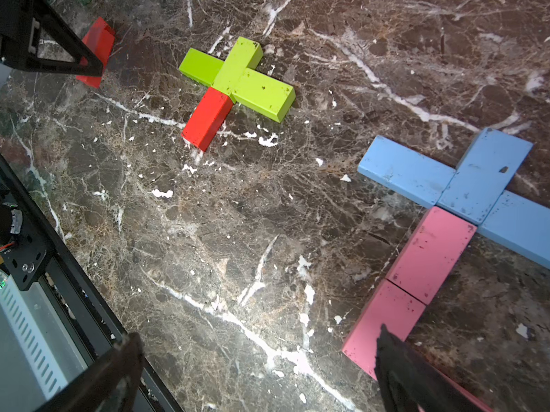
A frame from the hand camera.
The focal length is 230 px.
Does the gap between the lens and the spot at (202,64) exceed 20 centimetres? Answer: yes
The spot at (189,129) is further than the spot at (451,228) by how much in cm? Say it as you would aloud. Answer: eight centimetres
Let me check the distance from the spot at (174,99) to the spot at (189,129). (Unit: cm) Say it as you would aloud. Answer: seven centimetres
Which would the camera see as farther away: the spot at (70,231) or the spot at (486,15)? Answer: the spot at (70,231)
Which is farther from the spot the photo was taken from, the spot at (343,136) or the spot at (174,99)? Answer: the spot at (174,99)
